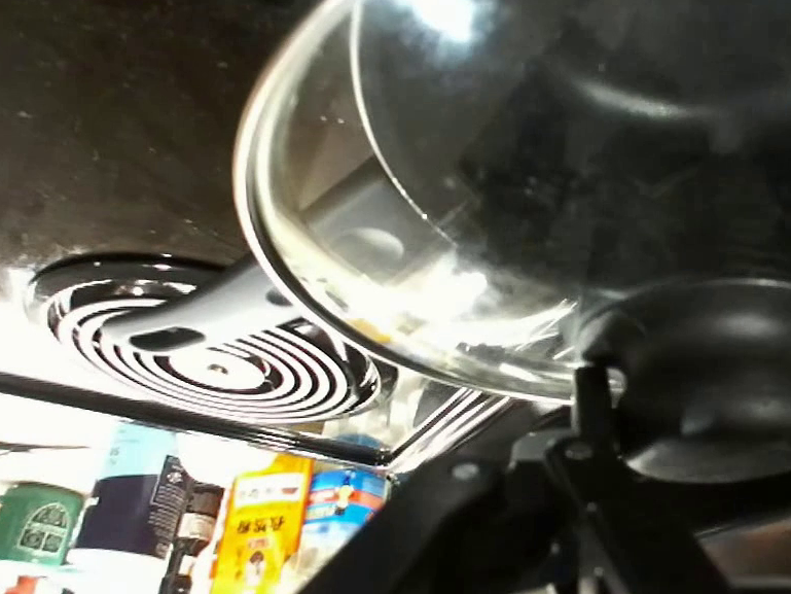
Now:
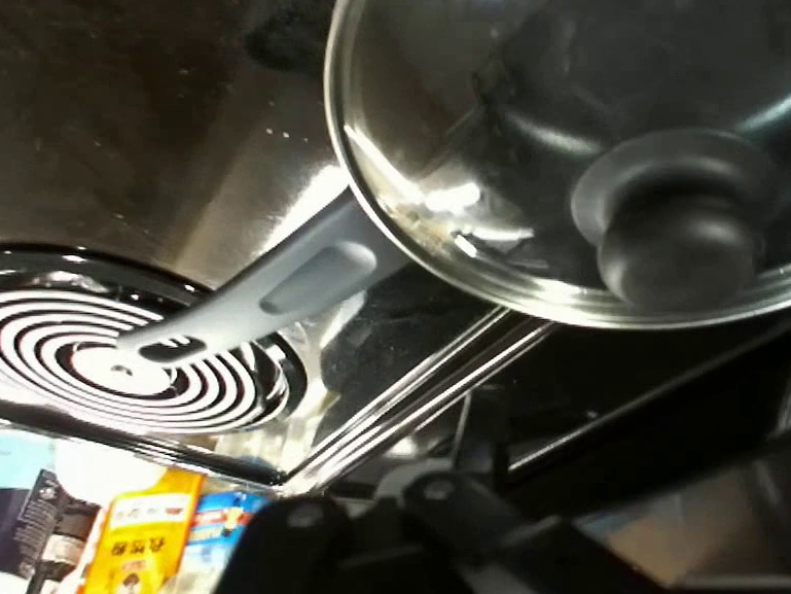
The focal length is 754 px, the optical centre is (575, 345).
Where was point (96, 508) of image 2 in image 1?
[220, 488]
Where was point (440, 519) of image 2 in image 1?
on the gripper
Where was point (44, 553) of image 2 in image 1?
[179, 531]
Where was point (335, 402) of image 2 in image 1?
[429, 386]
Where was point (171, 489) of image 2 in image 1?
[285, 469]
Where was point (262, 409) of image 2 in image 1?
[357, 397]
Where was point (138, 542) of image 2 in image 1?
[260, 520]
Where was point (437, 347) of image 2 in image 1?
hidden
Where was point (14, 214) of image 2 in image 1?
[90, 226]
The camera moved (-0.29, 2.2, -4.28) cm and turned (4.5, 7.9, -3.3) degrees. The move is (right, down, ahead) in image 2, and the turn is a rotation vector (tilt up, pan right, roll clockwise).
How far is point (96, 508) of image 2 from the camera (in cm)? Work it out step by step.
Match in image 1: (220, 488)
Lens distortion: small
Corrected for the turn = (220, 488) rotated by (-4.5, -7.9, 3.3) degrees = (65, 539)
Parallax in x = 65 − 96 = -31 px
Pixels from centre = 65 − 575 = -510 px
Depth = (focal length × move right − pixels from centre × move ahead) ÷ parallax = (754 × (-0.29) − (-510) × (-4.28)) ÷ (-31) = (-218.66 − 2182.8) ÷ (-31) = -2401.46 ÷ (-31) = 77.5 cm
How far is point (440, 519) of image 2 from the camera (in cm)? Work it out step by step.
Match in image 1: it moves with the camera, so can't triangulate
Depth by eye ≈ 10.8 cm
